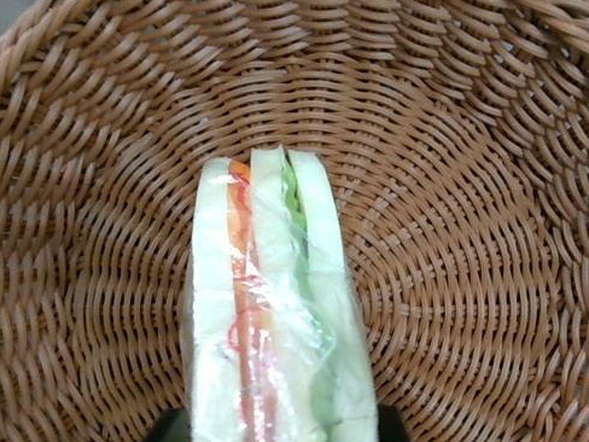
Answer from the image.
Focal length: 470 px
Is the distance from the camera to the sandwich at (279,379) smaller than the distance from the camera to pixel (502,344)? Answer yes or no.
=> Yes
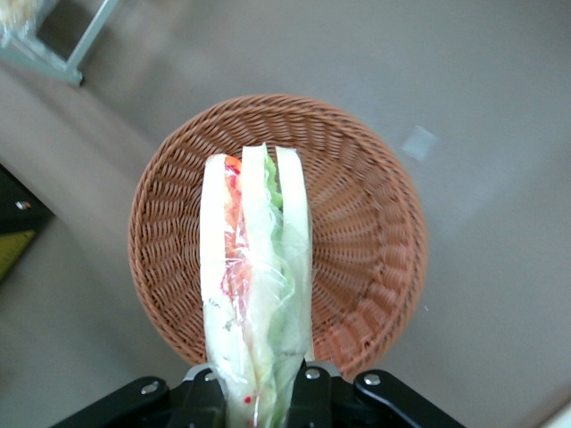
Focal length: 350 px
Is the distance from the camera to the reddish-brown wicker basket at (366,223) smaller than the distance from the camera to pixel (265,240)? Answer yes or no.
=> No
